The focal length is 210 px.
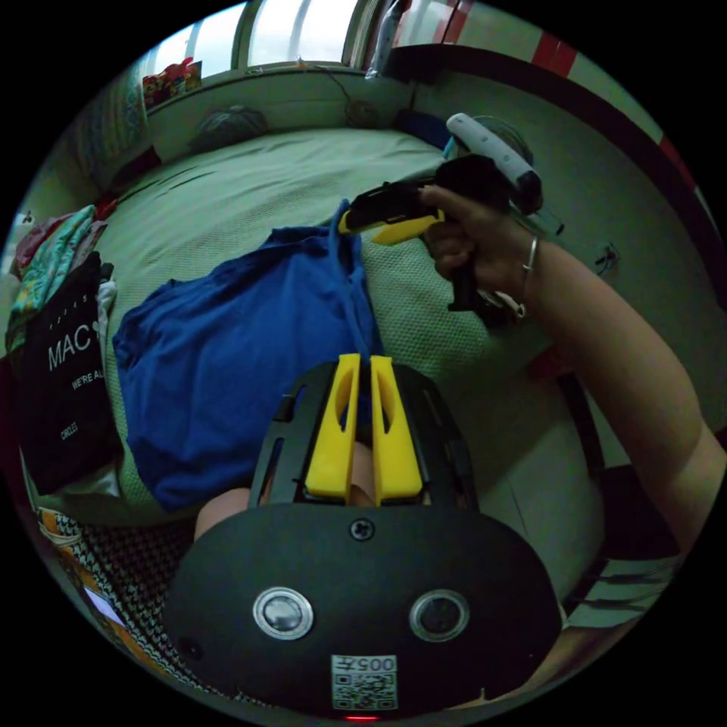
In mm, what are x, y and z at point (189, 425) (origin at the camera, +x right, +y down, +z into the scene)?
(-279, 86, 254)

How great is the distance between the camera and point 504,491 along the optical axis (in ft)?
3.07

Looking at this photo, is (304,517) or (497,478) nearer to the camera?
(304,517)

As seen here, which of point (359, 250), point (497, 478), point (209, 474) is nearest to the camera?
point (209, 474)

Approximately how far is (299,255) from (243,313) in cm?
16.2

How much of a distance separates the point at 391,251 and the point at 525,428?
4.211 feet

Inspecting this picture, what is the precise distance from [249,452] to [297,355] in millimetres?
161

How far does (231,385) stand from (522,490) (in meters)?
1.49

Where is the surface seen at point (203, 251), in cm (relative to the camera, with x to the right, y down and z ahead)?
(-37.7, -27.0, 35.1)

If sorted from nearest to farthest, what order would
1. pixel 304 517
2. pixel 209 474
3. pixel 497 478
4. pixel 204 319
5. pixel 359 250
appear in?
pixel 304 517
pixel 209 474
pixel 204 319
pixel 359 250
pixel 497 478

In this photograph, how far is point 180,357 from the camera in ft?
0.90

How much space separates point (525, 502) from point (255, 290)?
161.6cm

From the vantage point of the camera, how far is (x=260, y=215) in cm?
41.1

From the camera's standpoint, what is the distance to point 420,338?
36.6 cm

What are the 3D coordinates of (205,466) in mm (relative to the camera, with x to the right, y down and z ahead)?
(-246, 145, 245)

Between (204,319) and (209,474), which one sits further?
(204,319)

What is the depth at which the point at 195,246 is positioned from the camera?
351 mm

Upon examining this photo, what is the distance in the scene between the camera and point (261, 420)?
277mm

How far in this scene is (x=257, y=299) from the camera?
33.1cm

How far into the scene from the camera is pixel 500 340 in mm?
403

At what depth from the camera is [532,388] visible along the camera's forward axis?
117.2cm

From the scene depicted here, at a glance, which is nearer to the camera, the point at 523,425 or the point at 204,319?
the point at 204,319

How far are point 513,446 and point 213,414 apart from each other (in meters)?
1.38
